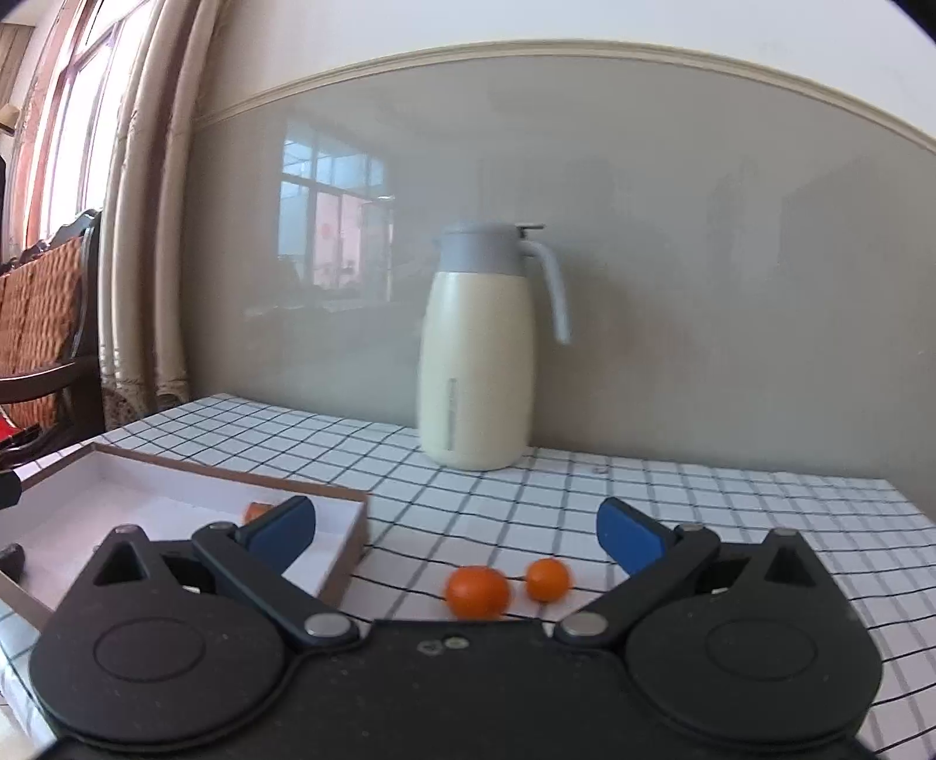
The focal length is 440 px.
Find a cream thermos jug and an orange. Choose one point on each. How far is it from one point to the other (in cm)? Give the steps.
Cream thermos jug: pixel (479, 336), depth ≈ 45.5 cm
Orange: pixel (475, 592), depth ≈ 25.0 cm
Offset across the image ≈ 18.4 cm
Depth offset = 45.5 - 25.0 = 20.5 cm
Distance = sqrt(offset across the image^2 + depth offset^2) = sqrt(18.4^2 + 20.5^2) = 27.5 cm
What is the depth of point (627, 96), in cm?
44.5
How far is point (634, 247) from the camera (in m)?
0.494
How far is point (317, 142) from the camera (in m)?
0.589
